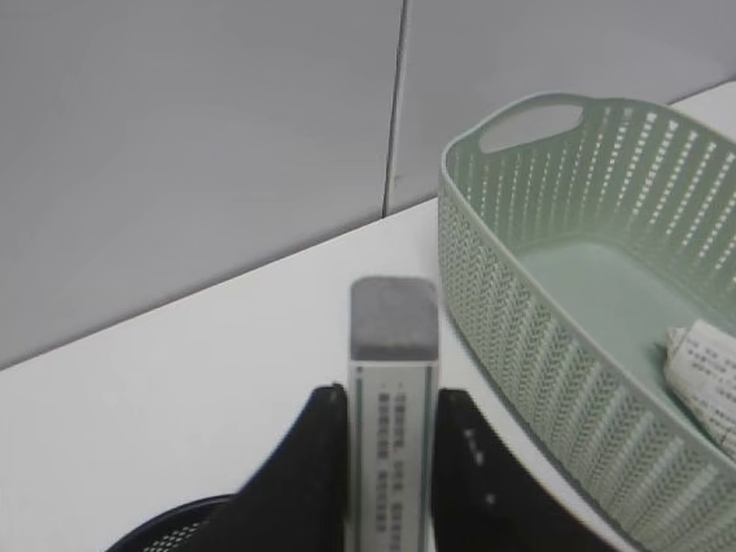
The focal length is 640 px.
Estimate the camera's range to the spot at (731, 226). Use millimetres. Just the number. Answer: 327
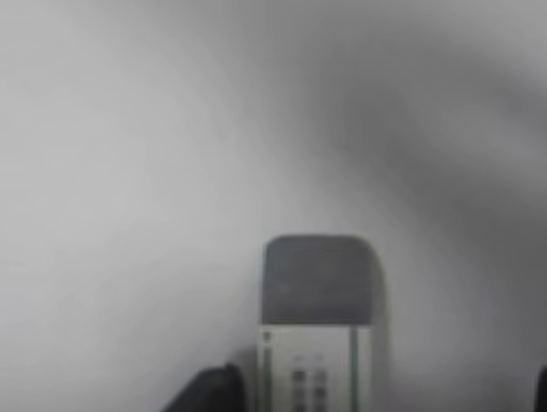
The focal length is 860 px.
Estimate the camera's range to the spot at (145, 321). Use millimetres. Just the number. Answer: 131
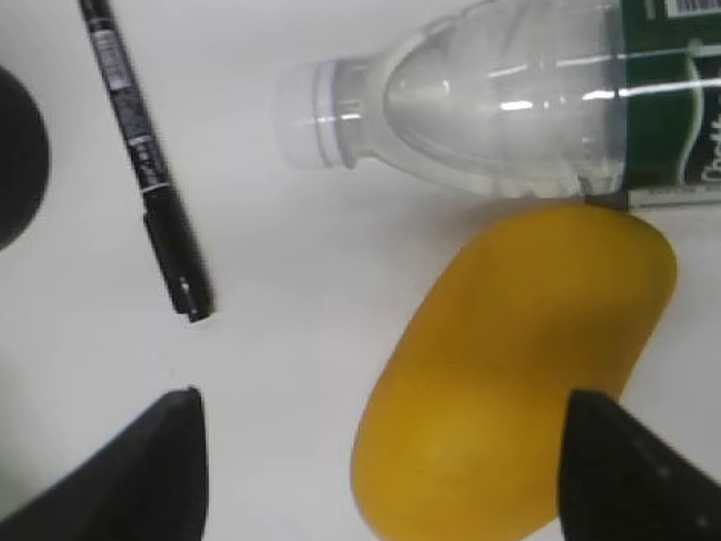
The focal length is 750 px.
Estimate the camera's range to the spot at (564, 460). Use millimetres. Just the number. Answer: 117
